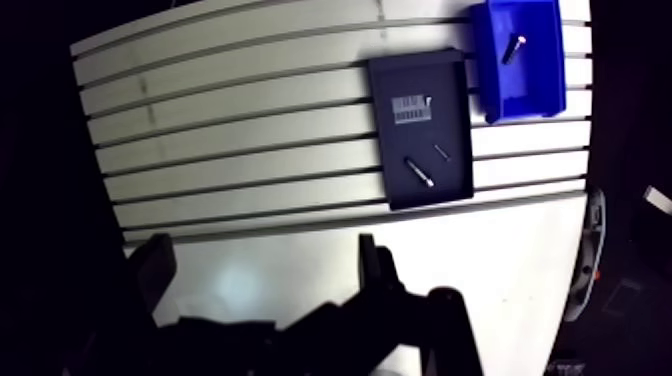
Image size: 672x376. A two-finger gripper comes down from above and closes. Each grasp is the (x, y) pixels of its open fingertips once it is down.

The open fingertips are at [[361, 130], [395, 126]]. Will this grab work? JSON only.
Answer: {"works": true}

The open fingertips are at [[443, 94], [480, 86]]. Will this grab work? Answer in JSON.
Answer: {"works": false, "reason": "blocked"}

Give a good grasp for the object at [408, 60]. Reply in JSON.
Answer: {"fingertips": [[419, 35], [426, 79]]}

